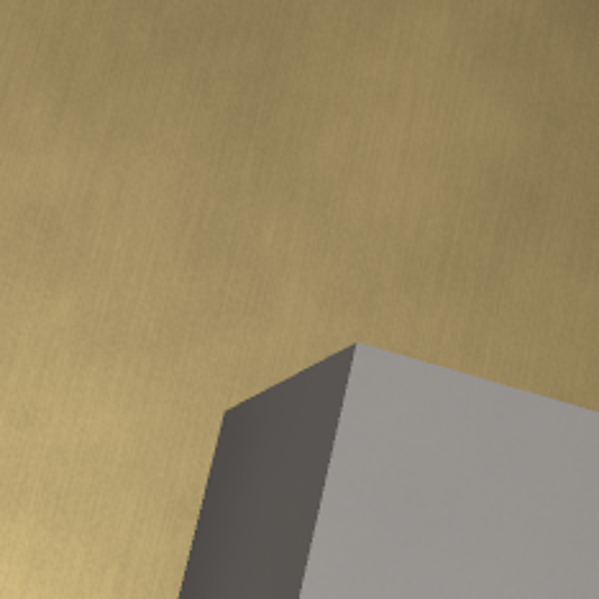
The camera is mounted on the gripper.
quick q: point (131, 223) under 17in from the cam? yes
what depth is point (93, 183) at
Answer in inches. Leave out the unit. 8.0
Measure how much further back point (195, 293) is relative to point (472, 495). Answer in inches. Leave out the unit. 2.9
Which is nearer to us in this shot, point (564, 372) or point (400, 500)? point (400, 500)
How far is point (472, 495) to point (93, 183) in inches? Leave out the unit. 4.0
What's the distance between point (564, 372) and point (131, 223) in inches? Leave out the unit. 3.4
